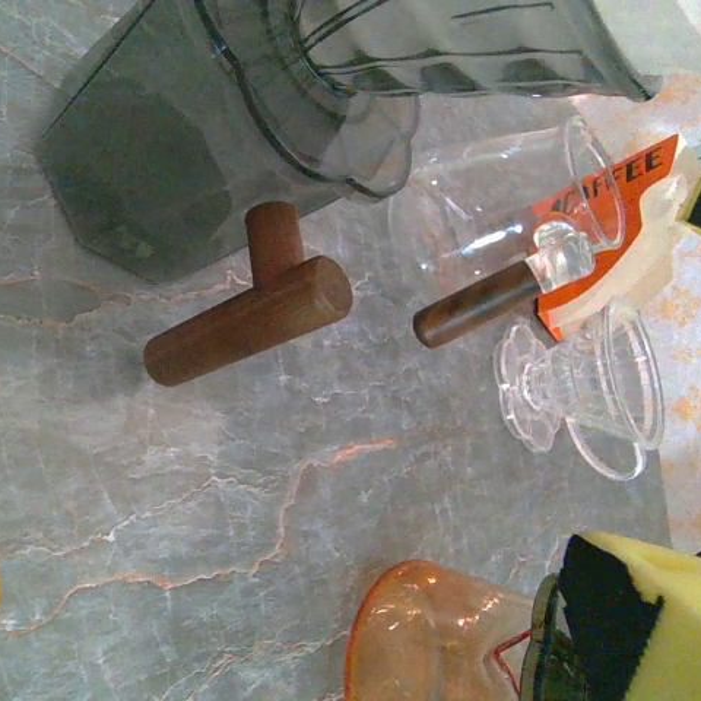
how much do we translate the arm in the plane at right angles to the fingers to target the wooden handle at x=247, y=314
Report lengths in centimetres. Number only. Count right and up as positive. [-0.9, 0.8]
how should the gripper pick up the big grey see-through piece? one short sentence Grip it by the brown wooden handle and move slowly so it doesn't knock the clear pieces beside it.
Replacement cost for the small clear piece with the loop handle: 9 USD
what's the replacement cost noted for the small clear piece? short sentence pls The replacement cost is 9 USD.
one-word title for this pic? Brewware
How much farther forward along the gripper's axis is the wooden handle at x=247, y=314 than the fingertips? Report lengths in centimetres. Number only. 8.8
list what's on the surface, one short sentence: A grey see-through ribbed vessel and a clear vessel, both with wooden handles, a small clear ribbed cone with a loop handle, an orange and cream packet, and an orange translucent container.
